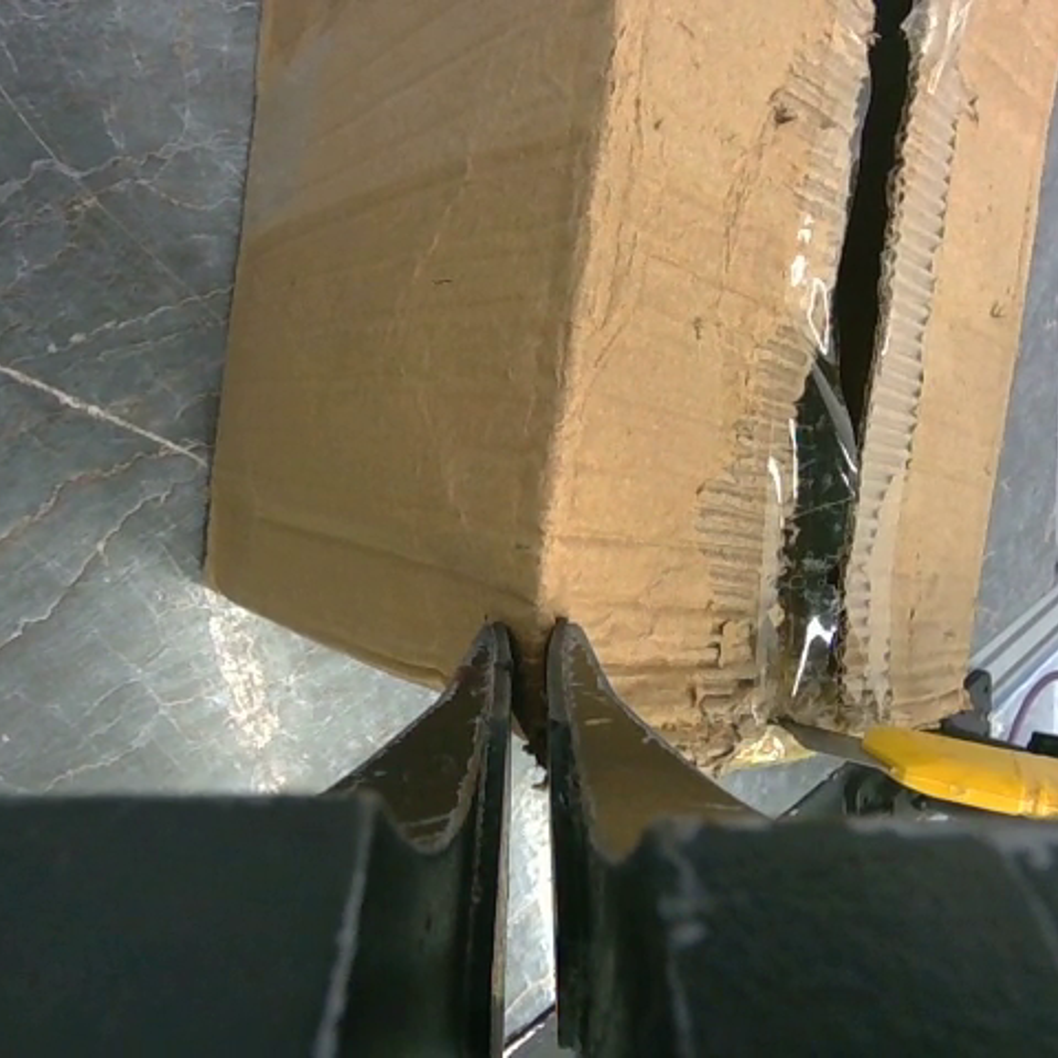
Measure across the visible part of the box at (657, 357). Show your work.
True span ≈ 21.8 cm
Opposite edges: (235, 312), (1006, 396)
Span in pixels = √((1006 - 235)² + (396 - 312)²) = 776 px
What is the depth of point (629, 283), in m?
0.140
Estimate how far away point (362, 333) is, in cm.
18.8
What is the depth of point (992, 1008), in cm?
2.9
